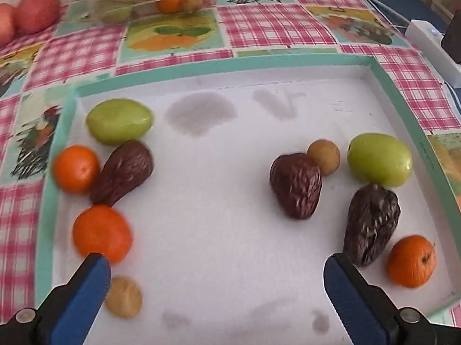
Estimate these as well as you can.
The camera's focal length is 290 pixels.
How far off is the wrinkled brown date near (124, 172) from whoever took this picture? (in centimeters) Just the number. 18.2
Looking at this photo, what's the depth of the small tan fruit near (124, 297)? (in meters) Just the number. 0.148
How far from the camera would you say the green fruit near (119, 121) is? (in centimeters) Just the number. 19.6
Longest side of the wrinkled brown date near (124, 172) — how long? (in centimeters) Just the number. 5.3
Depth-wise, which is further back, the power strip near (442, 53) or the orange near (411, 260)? power strip
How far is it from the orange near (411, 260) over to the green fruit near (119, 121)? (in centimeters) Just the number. 21.8
